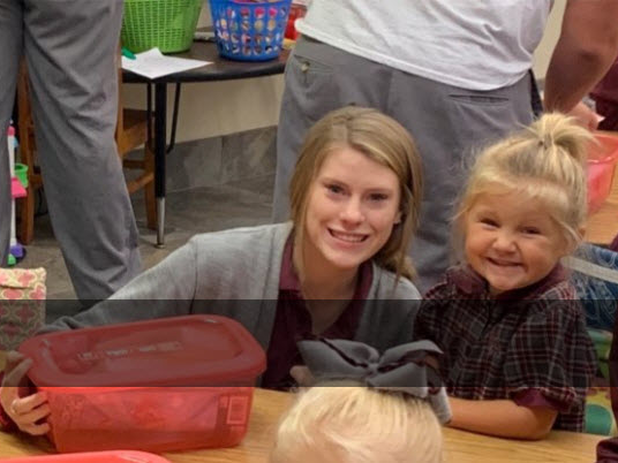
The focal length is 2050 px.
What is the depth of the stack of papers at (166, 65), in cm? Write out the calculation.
Endpoints: (120, 67), (211, 62)
True span ≈ 24.9 cm
Span in pixels = √((211 − 120)² + (67 − 62)²) = 91 px
Depth = focal length × true span ÷ span in pixels = 2050 × 24.9 ÷ 91 = 560.9 cm
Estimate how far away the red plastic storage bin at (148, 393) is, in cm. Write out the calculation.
Endpoints: (2, 377), (260, 374)
True span ≈ 29.1 cm
Span in pixels = √((260 − 2)² + (377 − 374)²) = 258 px
Depth = focal length × true span ÷ span in pixels = 2050 × 29.1 ÷ 258 = 231.2 cm
